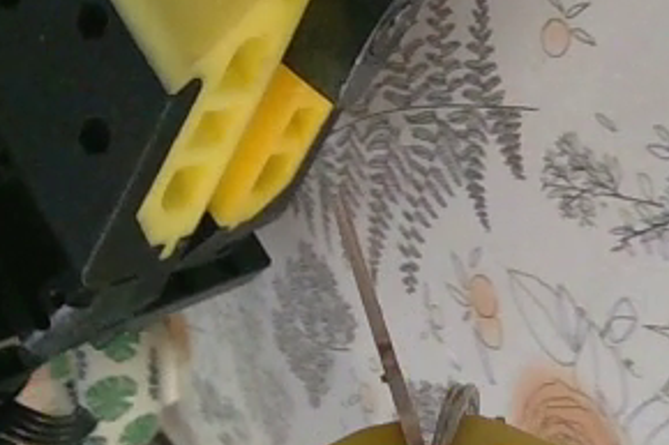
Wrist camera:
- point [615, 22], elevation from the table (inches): 0
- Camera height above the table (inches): 4
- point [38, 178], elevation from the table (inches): 4
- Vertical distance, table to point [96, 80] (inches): 4
